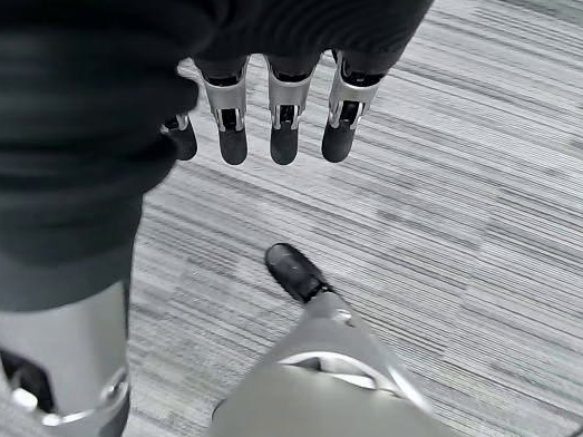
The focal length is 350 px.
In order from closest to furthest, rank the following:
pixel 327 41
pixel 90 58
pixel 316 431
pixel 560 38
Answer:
pixel 90 58
pixel 327 41
pixel 316 431
pixel 560 38

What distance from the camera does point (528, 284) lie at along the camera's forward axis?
1.983ft

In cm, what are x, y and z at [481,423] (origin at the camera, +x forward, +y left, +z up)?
(57.7, -29.3, -32.0)

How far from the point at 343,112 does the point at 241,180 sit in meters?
0.47

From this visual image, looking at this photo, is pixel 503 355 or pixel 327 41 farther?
pixel 503 355

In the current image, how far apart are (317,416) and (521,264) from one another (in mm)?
540

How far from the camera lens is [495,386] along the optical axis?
1.915 feet

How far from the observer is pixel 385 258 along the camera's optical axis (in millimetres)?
607

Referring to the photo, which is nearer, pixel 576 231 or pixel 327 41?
pixel 327 41

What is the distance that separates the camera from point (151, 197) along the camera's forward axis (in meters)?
0.62

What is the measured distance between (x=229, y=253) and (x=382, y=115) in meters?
0.36

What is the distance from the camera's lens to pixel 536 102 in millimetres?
643

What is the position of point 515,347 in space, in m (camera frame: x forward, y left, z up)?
(0.592, -0.350, -0.203)

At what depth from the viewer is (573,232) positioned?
0.62 metres

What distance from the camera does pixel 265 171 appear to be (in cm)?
62.5

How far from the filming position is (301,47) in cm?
8.7

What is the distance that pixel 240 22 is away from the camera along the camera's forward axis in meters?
0.07

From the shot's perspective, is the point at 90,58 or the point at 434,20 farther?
the point at 434,20

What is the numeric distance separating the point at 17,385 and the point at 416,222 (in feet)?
2.02

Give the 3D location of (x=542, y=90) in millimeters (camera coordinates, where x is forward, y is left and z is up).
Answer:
(645, -415, 212)

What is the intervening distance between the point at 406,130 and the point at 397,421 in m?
0.52

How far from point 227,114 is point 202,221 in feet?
1.56

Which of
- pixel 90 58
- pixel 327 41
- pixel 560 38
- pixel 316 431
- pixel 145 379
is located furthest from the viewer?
pixel 560 38
